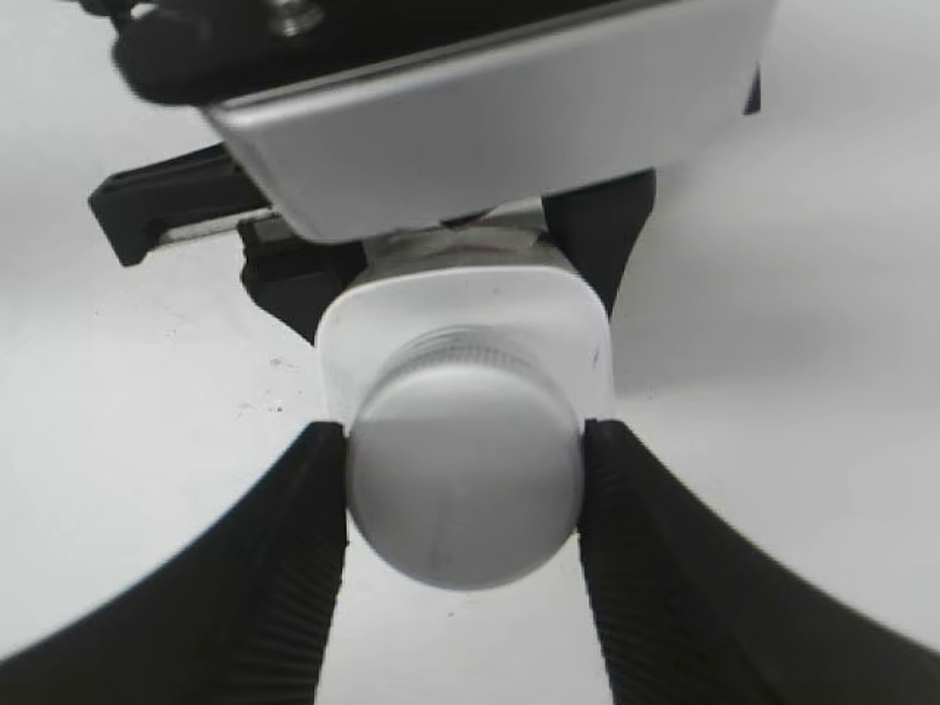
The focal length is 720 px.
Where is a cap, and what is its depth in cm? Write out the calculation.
Pixel: (463, 492)
Opposite edges: (350, 459), (580, 459)
Span in pixels = 580 - 350 = 230 px
True span: about 3.5 cm
Depth = focal length * true span / span in pixels = 720 * 3.5 / 230 = 11.0 cm
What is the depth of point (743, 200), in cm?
22.8
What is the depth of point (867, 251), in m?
0.230
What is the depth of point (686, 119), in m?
0.095
